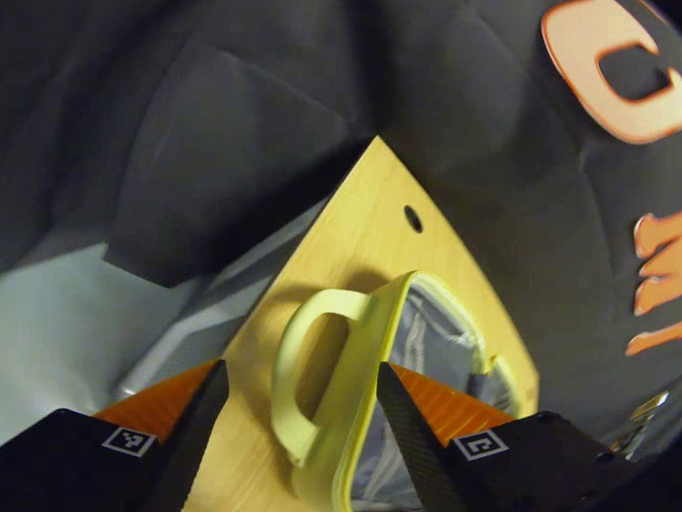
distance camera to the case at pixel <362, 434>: 14 centimetres
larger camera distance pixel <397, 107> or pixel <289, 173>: pixel <289, 173>
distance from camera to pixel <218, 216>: 62 centimetres
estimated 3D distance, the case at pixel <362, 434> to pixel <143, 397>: 11 centimetres
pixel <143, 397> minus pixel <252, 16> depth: -21 centimetres
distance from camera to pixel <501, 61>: 33 centimetres
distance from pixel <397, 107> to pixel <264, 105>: 23 centimetres
